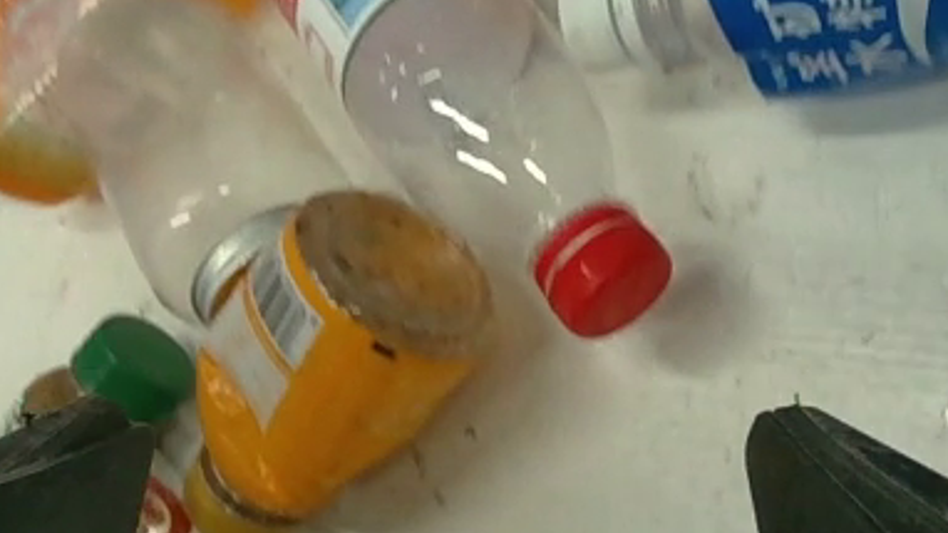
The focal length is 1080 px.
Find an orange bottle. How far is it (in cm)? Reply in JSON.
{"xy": [353, 325], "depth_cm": 26.5}
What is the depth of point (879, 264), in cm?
26.8
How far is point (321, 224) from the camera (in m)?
0.282
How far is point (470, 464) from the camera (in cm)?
32.5
